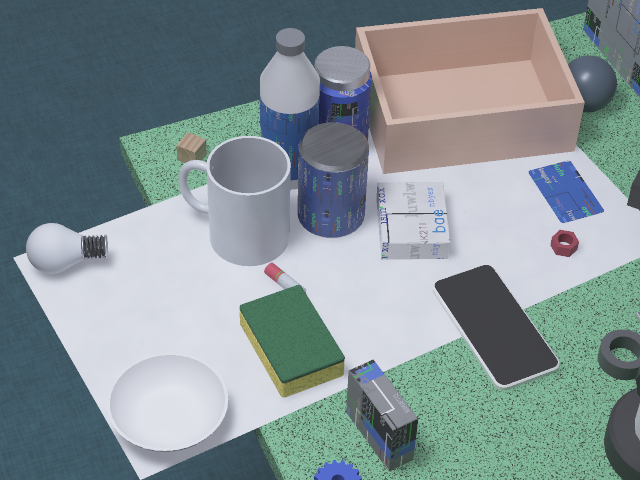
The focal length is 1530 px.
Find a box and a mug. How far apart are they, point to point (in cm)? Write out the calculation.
Box: at (381, 415), depth ≈ 141.8 cm
Mug: at (245, 215), depth ≈ 156.9 cm
Offset in the image plane ≈ 23.1 cm
Depth offset = 156.9 − 141.8 = 15.1 cm
Straight-line distance = √(offset in the image plane² + depth offset²) = √(23.1² + 15.1²) = 27.6 cm
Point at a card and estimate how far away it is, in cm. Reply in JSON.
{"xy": [566, 191], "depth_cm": 171.2}
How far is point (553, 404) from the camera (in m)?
1.51
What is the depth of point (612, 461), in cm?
145.7
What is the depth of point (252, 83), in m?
2.95
